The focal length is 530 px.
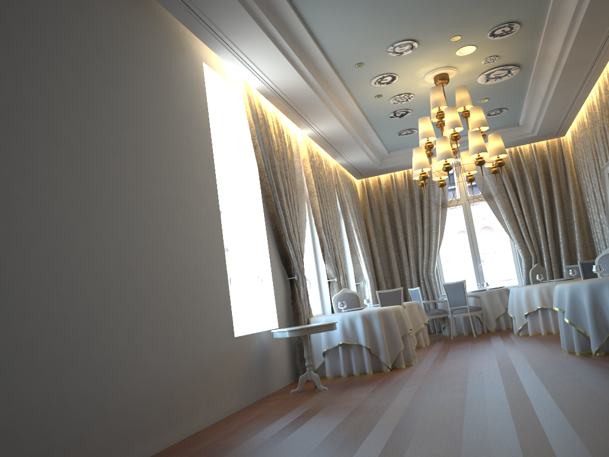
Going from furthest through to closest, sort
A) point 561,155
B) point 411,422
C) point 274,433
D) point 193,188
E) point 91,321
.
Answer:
point 561,155 → point 193,188 → point 274,433 → point 411,422 → point 91,321

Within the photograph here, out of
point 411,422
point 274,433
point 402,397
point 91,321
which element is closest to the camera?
point 91,321

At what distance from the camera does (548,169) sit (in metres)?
12.4

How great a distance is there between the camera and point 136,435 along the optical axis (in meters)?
4.00

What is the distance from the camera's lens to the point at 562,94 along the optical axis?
30.6 ft

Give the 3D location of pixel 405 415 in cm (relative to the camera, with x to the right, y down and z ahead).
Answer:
(83, 152, 430)

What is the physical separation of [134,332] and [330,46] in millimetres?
4592

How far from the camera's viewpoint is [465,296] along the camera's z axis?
33.7 ft

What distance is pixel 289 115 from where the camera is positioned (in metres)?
8.52

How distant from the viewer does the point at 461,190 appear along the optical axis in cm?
1324

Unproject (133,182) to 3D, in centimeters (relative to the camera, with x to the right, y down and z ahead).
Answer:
(-148, -40, 456)

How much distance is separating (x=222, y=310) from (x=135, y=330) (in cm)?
154

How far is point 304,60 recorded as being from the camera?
7.01 m

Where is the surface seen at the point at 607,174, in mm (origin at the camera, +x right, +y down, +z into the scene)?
(5121, -910, 8913)

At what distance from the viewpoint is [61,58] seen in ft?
13.0

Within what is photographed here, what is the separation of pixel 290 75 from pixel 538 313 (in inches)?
229

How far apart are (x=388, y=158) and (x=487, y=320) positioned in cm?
436

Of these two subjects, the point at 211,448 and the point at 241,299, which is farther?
the point at 241,299

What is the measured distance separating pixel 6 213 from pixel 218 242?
2.81 metres

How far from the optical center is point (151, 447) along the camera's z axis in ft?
13.6

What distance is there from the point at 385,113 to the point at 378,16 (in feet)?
11.4

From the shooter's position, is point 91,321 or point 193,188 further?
point 193,188

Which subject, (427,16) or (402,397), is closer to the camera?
(402,397)
